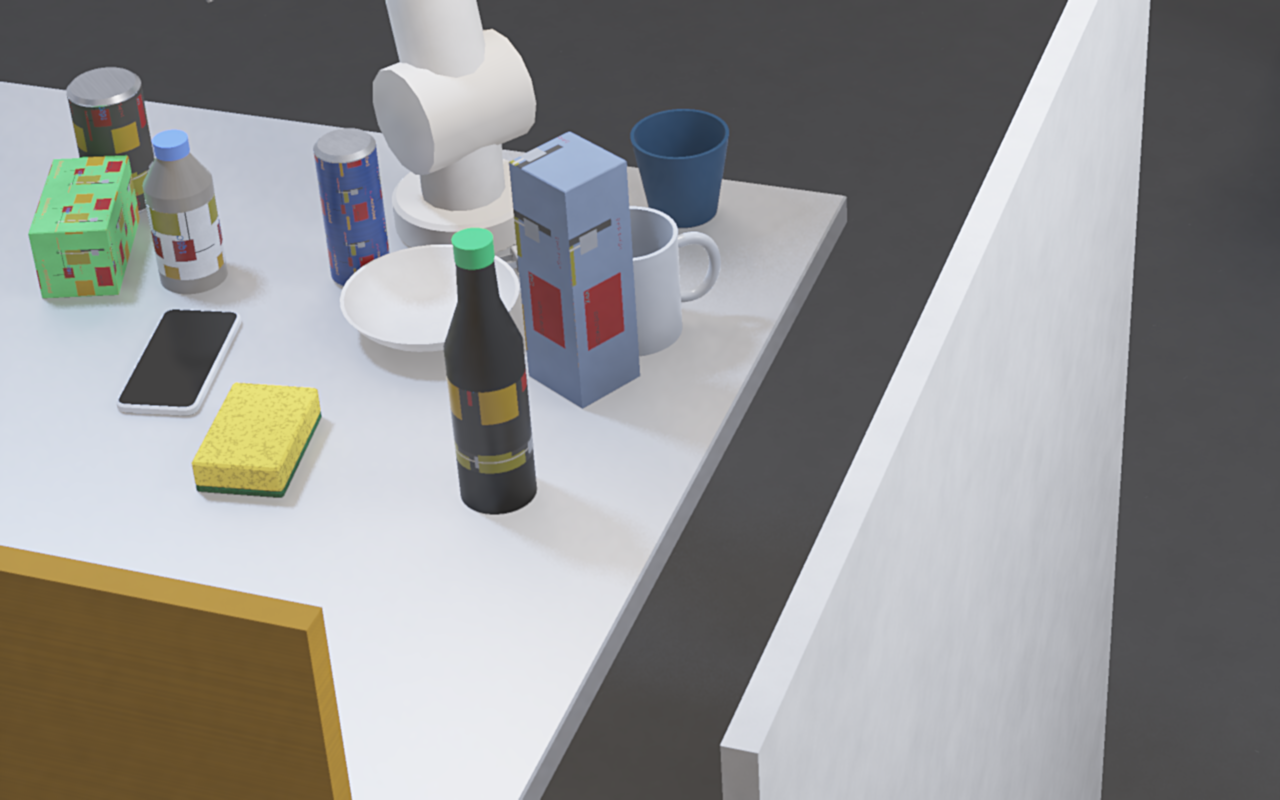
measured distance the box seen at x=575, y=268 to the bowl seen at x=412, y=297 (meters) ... 0.26
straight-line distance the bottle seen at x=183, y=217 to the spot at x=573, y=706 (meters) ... 0.65
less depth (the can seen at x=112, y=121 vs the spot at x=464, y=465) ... spot at x=464, y=465
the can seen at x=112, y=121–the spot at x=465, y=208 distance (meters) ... 0.32
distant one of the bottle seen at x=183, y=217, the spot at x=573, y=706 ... bottle seen at x=183, y=217
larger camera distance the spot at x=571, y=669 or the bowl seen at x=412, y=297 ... bowl seen at x=412, y=297
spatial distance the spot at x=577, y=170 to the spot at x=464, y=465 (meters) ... 0.24
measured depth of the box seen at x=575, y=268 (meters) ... 2.13
